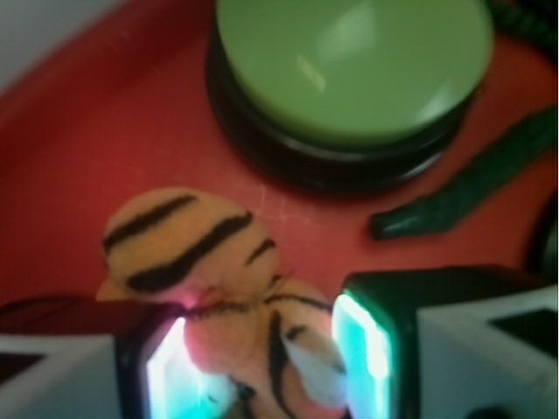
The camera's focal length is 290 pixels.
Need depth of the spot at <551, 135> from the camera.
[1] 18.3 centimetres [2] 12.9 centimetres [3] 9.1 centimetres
3
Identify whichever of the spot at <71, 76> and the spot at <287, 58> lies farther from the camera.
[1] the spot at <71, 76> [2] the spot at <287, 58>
1
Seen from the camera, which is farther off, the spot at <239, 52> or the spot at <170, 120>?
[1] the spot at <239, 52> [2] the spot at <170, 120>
2
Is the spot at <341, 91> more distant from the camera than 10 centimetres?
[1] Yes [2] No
2
